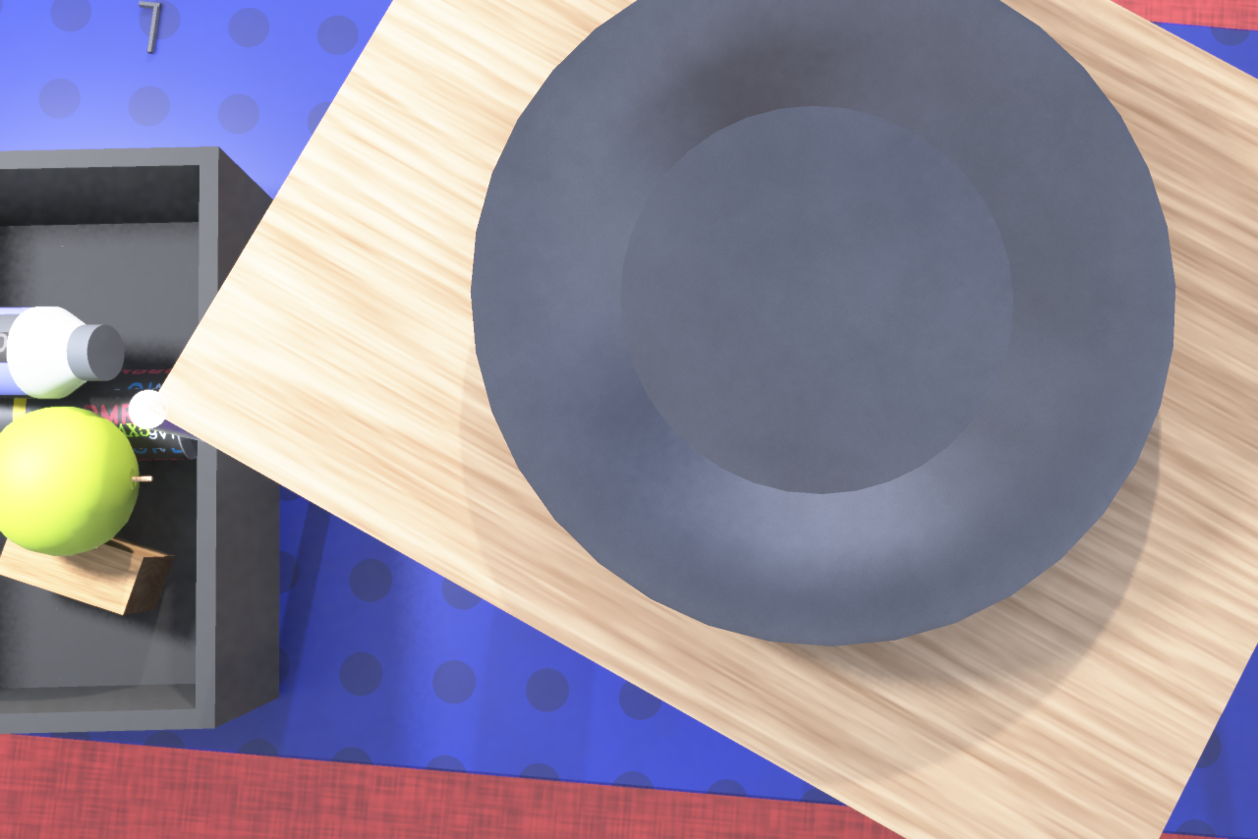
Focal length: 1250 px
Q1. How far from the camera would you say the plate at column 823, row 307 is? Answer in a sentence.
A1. Measured from the camera, the plate at column 823, row 307 is 18.4 inches away.

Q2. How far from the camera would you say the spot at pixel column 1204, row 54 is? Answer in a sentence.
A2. Measured from the camera, the spot at pixel column 1204, row 54 is 19.0 inches away.

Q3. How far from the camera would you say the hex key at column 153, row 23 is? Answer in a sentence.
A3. Measured from the camera, the hex key at column 153, row 23 is 30.8 inches away.

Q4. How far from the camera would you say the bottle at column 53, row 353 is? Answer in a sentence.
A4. Measured from the camera, the bottle at column 53, row 353 is 25.9 inches away.

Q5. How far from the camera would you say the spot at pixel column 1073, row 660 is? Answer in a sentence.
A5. Measured from the camera, the spot at pixel column 1073, row 660 is 18.1 inches away.

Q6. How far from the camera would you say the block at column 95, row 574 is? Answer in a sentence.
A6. Measured from the camera, the block at column 95, row 574 is 27.7 inches away.

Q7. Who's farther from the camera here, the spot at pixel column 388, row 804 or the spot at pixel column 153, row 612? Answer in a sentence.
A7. Depth comparison of the spot at pixel column 388, row 804 and the spot at pixel column 153, row 612: the farther is the spot at pixel column 388, row 804.

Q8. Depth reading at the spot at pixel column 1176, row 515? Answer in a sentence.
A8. Measured from the camera, the spot at pixel column 1176, row 515 is 18.3 inches away.

